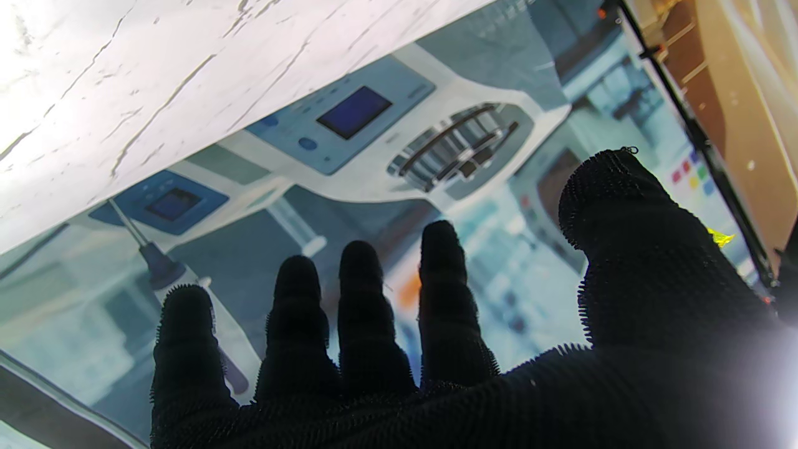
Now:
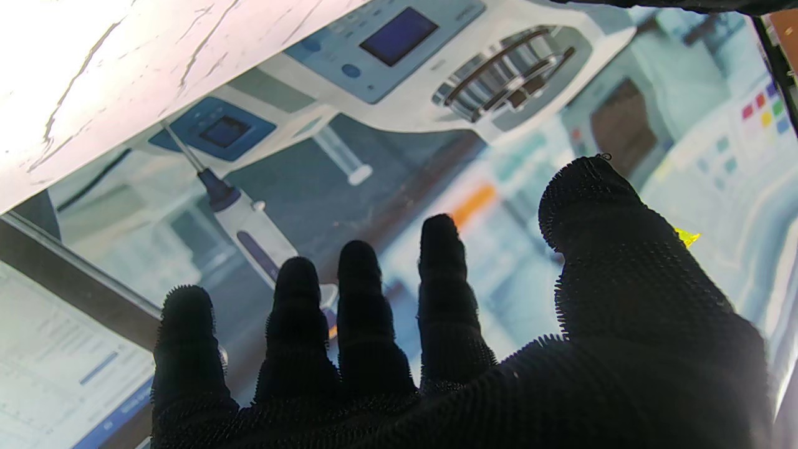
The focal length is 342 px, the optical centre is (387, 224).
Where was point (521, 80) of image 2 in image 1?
[471, 151]
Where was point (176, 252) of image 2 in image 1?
[107, 336]
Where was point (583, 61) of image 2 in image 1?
[527, 134]
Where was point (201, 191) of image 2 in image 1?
[141, 267]
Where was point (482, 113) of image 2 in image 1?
[435, 183]
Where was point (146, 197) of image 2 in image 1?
[79, 276]
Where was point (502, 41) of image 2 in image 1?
[452, 117]
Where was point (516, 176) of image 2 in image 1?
[471, 243]
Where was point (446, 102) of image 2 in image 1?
[401, 173]
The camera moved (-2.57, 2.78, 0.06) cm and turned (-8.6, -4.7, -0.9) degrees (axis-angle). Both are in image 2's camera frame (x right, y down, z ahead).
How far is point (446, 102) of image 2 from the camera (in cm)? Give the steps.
Same point in image 1: (401, 173)
Lens distortion: small
Without the rotation = (401, 173) rotated by (8.6, 4.7, 0.9) degrees = (432, 119)
Shift in y = 119 - 102 = 17 px
Pixels from centre = 119 - 224 = -105 px
Depth = (focal length * move down - pixels from centre * move ahead) / shift = (342 * 2.78 - (-105) * 0.06) / 17 = (950.76 - (-6.3)) / 17 = 957.06 / 17 = 56.3 cm
